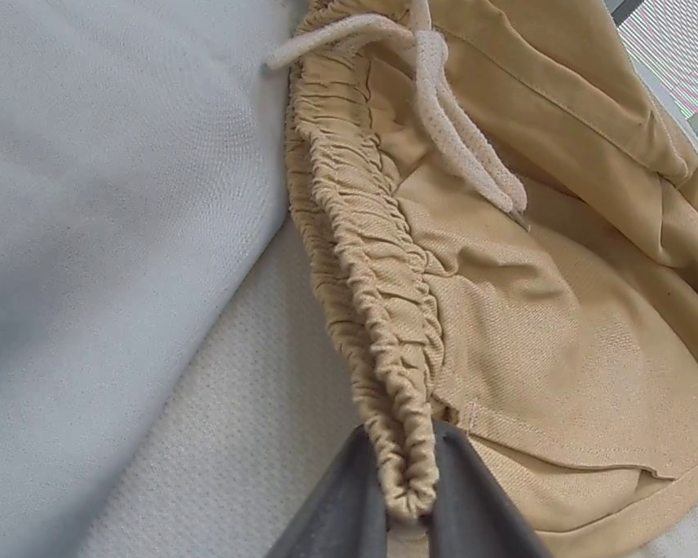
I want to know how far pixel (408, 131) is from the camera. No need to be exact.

12 centimetres

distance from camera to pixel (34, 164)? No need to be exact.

6 centimetres

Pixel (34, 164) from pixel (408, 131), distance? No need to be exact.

10 centimetres

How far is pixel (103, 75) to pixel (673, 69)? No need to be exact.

187 centimetres

